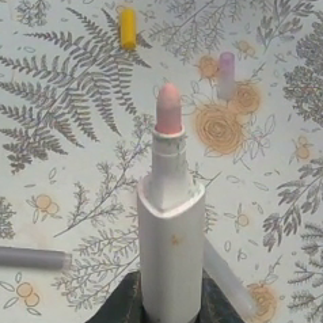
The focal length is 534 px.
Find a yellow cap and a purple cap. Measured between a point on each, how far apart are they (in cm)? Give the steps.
Yellow cap: pixel (128, 25), depth ~ 41.6 cm
Purple cap: pixel (227, 64), depth ~ 44.0 cm
Gap across the image ~ 8.3 cm
Depth gap = 44.0 - 41.6 = 2.4 cm
Total distance = sqrt(gap across the image**2 + depth gap**2) = sqrt(8.3**2 + 2.4**2) = 8.6 cm
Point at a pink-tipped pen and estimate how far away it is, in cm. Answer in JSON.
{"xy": [167, 219], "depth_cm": 9.2}
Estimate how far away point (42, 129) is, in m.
0.374
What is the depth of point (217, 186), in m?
0.410
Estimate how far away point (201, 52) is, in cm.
44.3
